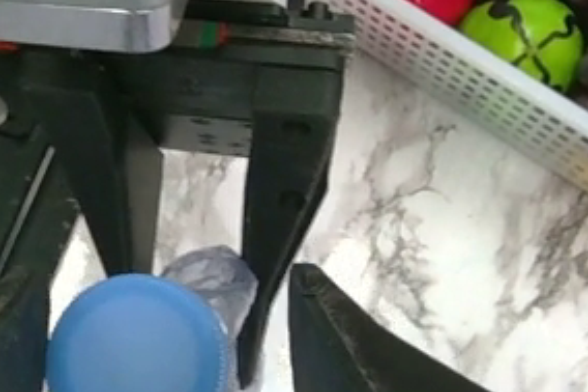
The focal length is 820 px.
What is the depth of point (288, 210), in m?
0.233
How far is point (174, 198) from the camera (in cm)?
53.0
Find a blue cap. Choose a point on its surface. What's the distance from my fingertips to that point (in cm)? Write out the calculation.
Where the fingertips would meet: pixel (166, 286), depth ≈ 14.9 cm
Blue cap: pixel (137, 351), depth ≈ 14.0 cm
Forward = object depth − fingertip depth = 14.0 − 14.9 = -0.9 cm
Right of the fingertips ≈ -0.5 cm
Down from the fingertips ≈ 1.0 cm
Straight-line distance = √(forward² + right² + down²) = √((-0.9)² + (-0.5)² + 1.0²) = 1.4 cm
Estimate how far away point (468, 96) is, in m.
0.531
